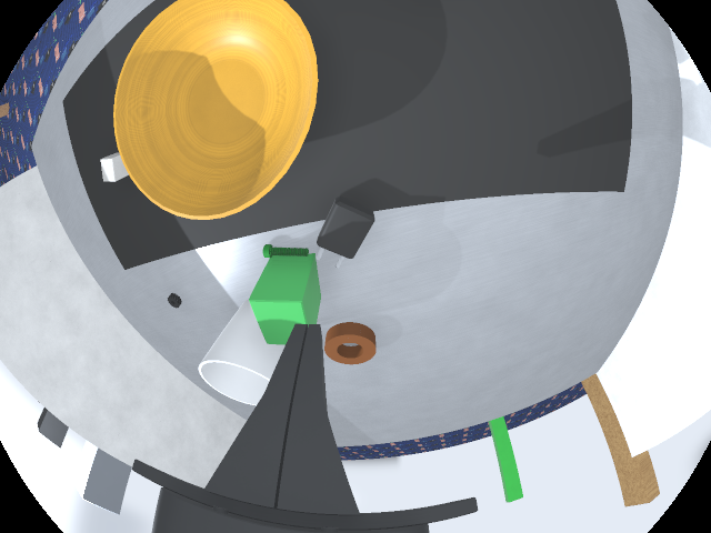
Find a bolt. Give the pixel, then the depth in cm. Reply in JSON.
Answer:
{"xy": [284, 251], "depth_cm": 21.5}

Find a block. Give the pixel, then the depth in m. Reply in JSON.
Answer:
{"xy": [286, 297], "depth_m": 0.176}

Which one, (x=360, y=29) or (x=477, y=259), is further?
(x=477, y=259)

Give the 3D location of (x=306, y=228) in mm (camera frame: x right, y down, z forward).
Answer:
(-43, -34, 212)

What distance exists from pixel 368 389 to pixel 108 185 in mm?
478

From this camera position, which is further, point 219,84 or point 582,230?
point 582,230

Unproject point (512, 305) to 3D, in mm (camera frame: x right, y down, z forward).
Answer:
(199, 50, 266)

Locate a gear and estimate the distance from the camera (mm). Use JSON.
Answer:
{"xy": [174, 300], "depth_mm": 259}

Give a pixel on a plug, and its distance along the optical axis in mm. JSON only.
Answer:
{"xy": [344, 229], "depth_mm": 191}

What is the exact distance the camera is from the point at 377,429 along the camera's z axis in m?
0.509

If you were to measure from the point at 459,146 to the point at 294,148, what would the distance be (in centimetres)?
12.6

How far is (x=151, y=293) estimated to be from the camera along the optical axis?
266 mm

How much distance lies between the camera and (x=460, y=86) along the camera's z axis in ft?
0.454

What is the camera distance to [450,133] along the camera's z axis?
161 mm

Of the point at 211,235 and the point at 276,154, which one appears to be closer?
the point at 276,154

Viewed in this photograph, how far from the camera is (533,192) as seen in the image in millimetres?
183

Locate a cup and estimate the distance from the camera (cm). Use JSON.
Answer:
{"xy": [244, 353], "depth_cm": 18.7}

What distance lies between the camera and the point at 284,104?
14.1cm

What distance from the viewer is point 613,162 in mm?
148

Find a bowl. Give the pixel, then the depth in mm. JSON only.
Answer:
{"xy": [214, 103], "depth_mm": 142}

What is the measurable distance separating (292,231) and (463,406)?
0.506m

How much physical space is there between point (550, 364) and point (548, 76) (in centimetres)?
50.4

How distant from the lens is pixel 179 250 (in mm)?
225
